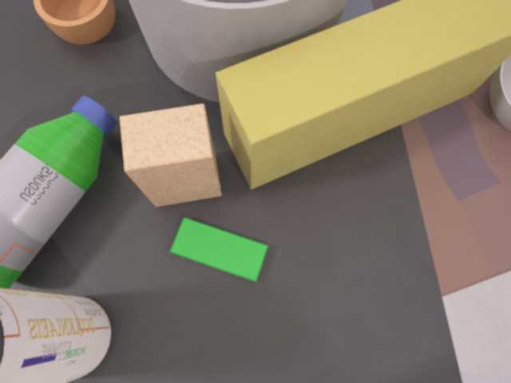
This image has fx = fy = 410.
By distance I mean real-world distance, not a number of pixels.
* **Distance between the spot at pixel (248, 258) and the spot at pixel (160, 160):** 10.0 cm
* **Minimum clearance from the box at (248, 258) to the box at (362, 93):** 3.8 cm
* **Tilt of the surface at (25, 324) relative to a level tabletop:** 90°
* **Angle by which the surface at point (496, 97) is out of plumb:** 12°
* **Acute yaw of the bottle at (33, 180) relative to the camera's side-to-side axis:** 58°
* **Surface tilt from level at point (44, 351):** 90°
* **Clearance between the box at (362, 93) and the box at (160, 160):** 1.3 cm
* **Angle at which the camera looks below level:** 73°
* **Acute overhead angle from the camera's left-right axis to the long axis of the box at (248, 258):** 19°
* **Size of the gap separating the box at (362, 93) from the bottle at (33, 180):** 7.7 cm
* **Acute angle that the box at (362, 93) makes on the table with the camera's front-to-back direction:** 63°
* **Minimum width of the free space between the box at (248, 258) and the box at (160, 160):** 1.3 cm
